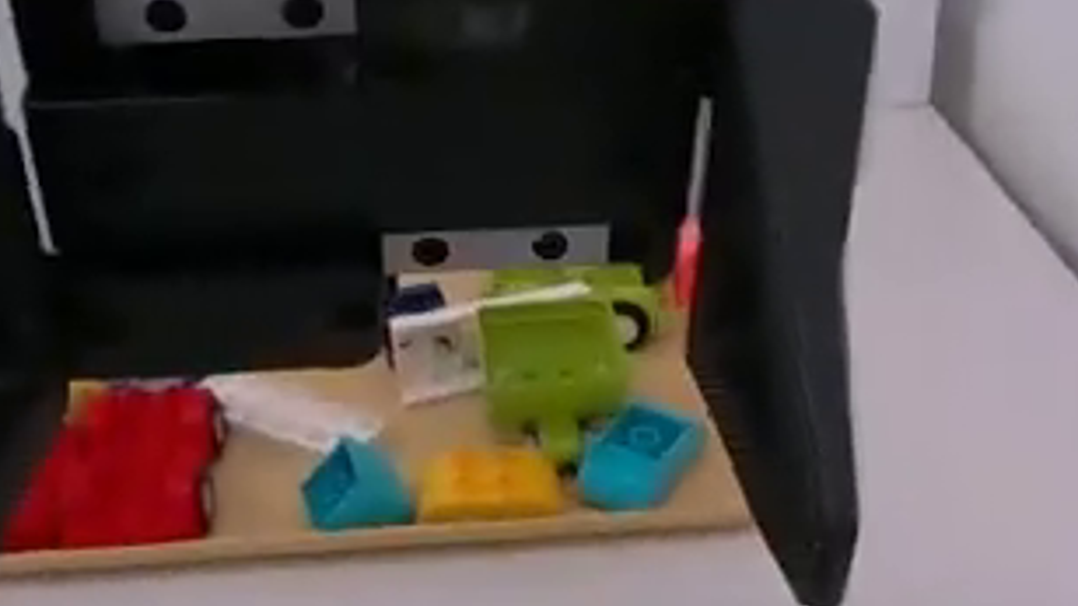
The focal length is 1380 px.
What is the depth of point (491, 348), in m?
0.61
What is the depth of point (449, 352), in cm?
65.1
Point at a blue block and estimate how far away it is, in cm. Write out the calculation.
Location: (635, 453)
Edge pixels: (601, 431), (673, 487)
Span in the image = sqrt((673 - 601)^2 + (487 - 431)^2) = 91 px
True span ≈ 3.9 cm
Depth = focal length * true span / span in the image = 1380 * 3.9 / 91 = 59.1 cm
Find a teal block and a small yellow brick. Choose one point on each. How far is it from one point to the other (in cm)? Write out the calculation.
Teal block: at (355, 488), depth ≈ 56.0 cm
Small yellow brick: at (488, 481), depth ≈ 57.0 cm
Gap across the image ≈ 5.4 cm
Depth gap = 57.0 - 56.0 = 1.0 cm
Total distance = sqrt(gap across the image^2 + depth gap^2) = sqrt(5.4^2 + 1.0^2) = 5.5 cm
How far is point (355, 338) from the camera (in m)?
0.22
